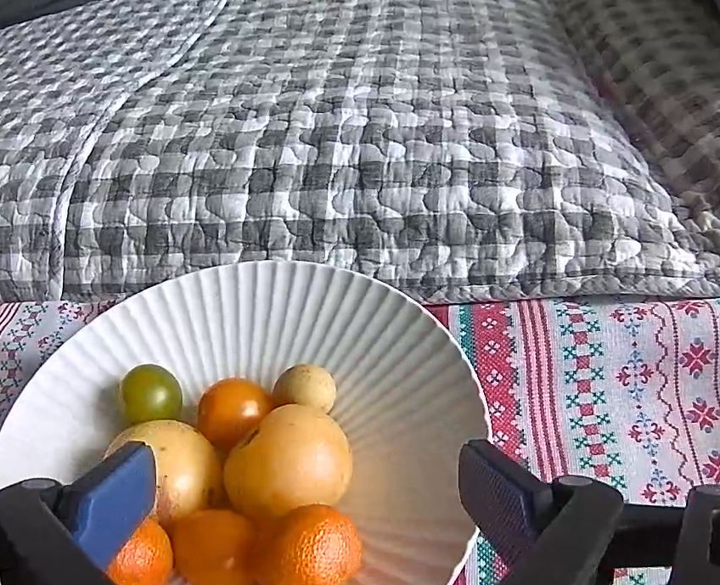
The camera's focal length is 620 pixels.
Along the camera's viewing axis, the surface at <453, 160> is 335 mm out.
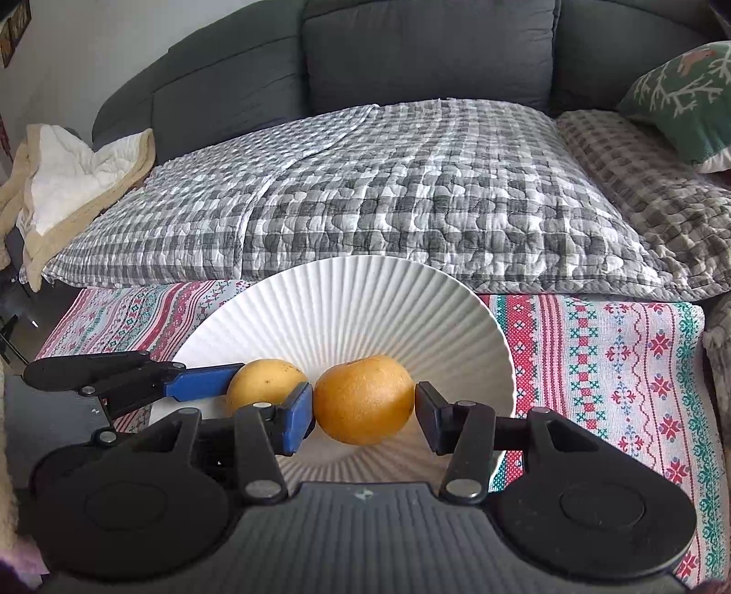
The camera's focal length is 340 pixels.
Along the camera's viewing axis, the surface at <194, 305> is 299 mm out.
